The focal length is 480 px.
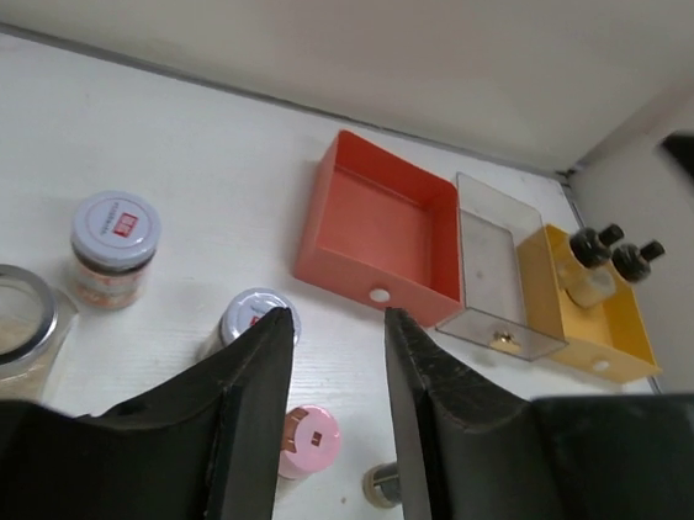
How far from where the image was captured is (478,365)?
59.2cm

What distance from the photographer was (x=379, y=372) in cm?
52.0

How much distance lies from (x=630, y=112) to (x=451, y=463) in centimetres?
98.2

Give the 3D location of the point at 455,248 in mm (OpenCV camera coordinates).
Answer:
(134, -14, 596)

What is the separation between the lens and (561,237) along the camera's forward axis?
2.414ft

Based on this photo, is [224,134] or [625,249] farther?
[625,249]

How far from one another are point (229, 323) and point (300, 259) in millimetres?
161

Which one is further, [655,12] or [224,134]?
[655,12]

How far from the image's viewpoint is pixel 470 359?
0.591m

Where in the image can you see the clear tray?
(502,270)

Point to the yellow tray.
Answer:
(608, 343)

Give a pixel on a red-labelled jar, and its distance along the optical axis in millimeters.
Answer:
[115,244], 354 millimeters

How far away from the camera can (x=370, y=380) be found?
1.673ft

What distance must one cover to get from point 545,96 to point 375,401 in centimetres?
57.3

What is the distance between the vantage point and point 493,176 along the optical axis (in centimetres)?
82.6

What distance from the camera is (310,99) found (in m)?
0.687

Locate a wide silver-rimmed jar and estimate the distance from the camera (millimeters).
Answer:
(9, 324), 371 millimeters

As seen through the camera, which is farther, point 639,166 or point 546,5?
point 639,166

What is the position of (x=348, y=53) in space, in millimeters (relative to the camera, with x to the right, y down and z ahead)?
(2, -271, 632)

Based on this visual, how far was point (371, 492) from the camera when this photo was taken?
44.2cm

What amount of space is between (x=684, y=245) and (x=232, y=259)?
2.488ft
